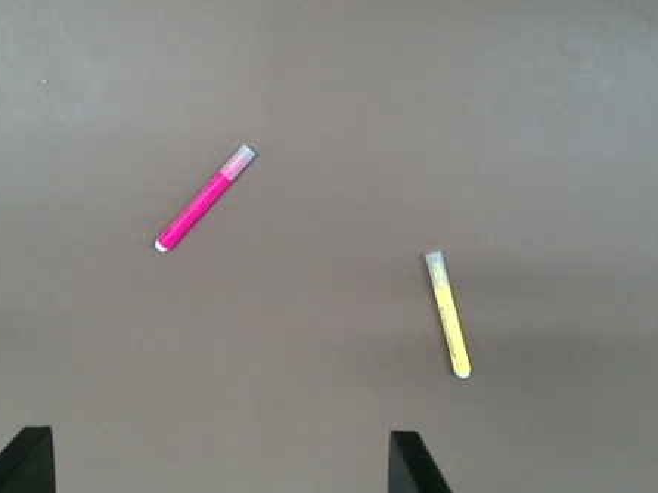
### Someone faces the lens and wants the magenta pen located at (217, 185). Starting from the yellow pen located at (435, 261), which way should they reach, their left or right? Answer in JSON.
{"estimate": "right"}

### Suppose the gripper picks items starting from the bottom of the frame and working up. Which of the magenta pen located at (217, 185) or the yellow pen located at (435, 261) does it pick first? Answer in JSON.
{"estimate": "the yellow pen"}

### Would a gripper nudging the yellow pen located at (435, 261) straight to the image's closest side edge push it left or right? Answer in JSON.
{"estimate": "right"}

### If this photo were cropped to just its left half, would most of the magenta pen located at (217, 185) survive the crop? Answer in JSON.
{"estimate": "yes"}

